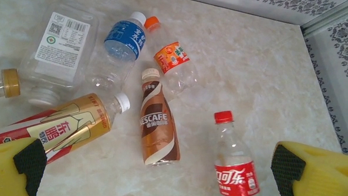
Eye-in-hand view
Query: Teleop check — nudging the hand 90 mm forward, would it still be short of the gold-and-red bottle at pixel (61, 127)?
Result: Yes.
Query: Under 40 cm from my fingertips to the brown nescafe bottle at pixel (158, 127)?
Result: Yes.
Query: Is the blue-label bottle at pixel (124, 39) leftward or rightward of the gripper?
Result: Left.
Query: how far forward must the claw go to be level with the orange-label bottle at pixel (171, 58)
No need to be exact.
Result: 31 cm.
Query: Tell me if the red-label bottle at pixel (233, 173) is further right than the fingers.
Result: Yes.
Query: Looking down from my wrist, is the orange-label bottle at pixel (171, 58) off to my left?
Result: No.
